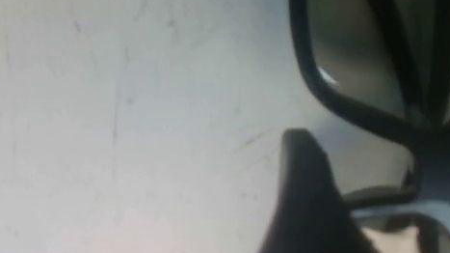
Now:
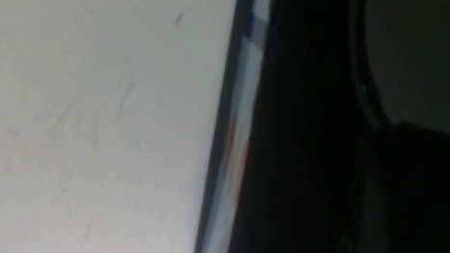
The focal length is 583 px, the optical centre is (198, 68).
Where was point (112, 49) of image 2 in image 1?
out of view
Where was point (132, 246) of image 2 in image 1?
out of view
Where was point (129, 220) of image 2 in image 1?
out of view
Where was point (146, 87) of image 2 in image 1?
out of view
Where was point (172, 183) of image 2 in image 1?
out of view
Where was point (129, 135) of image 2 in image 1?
out of view
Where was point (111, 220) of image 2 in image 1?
out of view
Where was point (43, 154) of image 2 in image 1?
out of view
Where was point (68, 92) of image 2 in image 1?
out of view
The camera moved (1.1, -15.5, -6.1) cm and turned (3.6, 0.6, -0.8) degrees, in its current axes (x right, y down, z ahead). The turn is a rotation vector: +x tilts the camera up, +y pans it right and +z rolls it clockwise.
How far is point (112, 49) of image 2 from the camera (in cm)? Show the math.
Same point in image 1: out of view, so can't triangulate
Depth ≈ 17.4 cm
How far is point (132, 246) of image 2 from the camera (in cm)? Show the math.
Same point in image 1: out of view, so can't triangulate
Depth ≈ 18.5 cm
